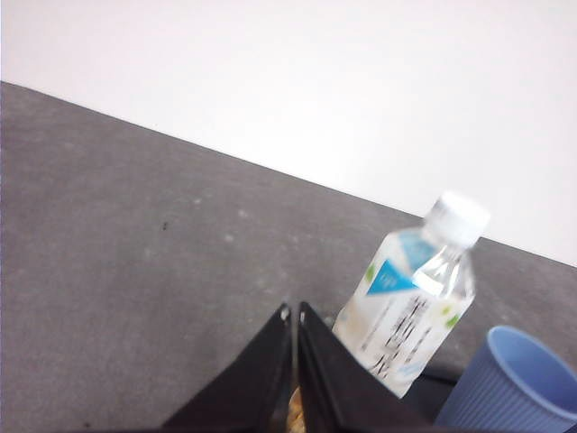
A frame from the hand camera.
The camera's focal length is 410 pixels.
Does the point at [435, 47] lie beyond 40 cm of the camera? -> Yep
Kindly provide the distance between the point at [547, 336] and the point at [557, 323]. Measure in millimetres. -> ~70 mm
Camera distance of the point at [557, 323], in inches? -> ~26.3 in
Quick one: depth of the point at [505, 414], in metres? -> ~0.298 m
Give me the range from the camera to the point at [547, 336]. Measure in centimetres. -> ~61.6 cm
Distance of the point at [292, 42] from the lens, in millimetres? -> ~658 mm
